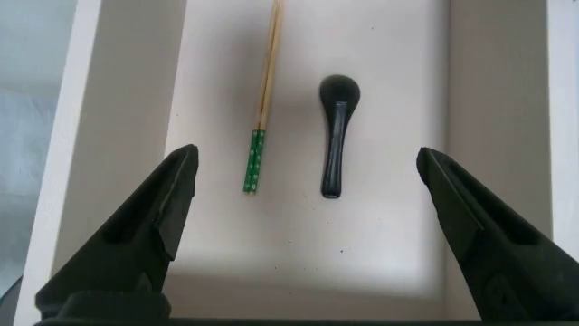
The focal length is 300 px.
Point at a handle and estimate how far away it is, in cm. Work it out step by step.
Position in the image: (332, 173)
Edge pixels: (330, 198), (338, 102)
Apparent size = √((338 - 330)² + (198 - 102)²) = 96 px
Physical size ≈ 10.4 cm
Depth = focal length · physical size / apparent size = 300 · 10.4 / 96 = 32.5 cm
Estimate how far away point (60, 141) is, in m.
0.208
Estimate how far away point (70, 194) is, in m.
0.207
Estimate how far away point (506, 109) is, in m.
0.239
